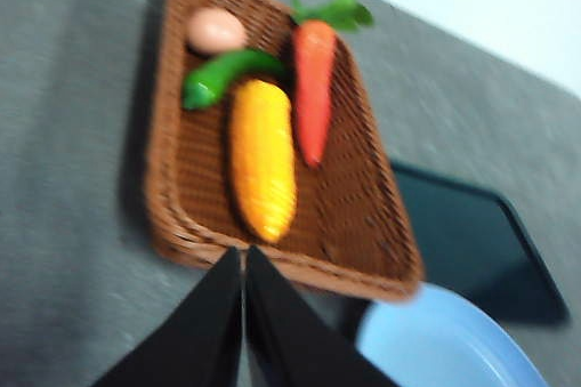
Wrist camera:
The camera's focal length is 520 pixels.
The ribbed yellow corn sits nine inches from the gripper's fingertips.
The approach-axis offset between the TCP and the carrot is thirteen inches.
